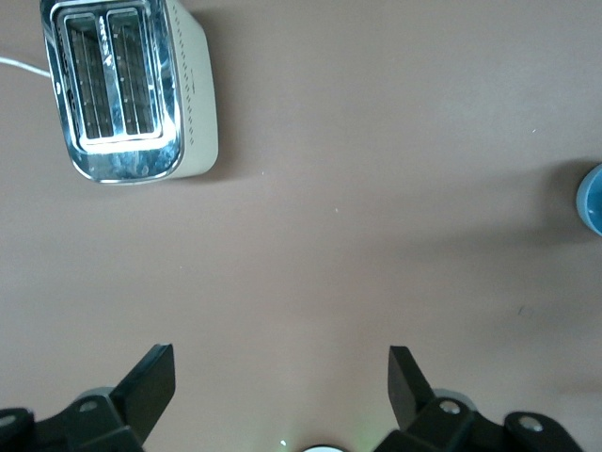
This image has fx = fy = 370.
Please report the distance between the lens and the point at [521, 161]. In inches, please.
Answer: 23.5 inches
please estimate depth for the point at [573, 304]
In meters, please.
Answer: 0.638 meters
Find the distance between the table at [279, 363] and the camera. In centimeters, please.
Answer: 68.8 centimeters
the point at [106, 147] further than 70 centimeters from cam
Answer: No
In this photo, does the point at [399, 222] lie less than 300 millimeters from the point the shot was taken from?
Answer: No
